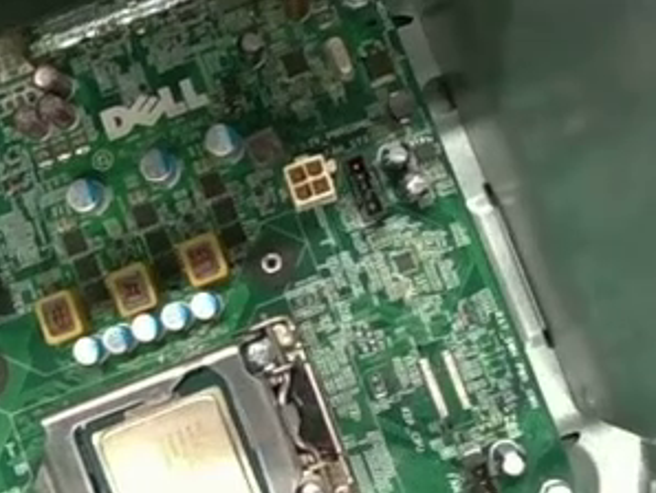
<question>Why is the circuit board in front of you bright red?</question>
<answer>It isn't red; the circuit board is green.</answer>
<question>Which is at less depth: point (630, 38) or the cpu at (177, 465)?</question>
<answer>The nearer one is point (630, 38).</answer>
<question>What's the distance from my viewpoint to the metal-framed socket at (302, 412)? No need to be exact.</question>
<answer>The camera is 21 cm from the metal-framed socket at (302, 412).</answer>
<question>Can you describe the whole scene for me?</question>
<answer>I'm looking at a green motherboard crowded with small electronic parts, with the silver-lidded processor at the bottom left and a white Dell logo near the top left. Between them are rows of round capacitors and three yellow-framed square components, with a small cream four-hole connector near the top middle. A metal edge runs down the right side of the board, with a plain greenish-grey surface beyond it.</answer>
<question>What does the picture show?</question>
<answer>It shows a close view of a green Dell computer motherboard with a processor in a metal-framed socket, mounted beside a metal case edge.</answer>
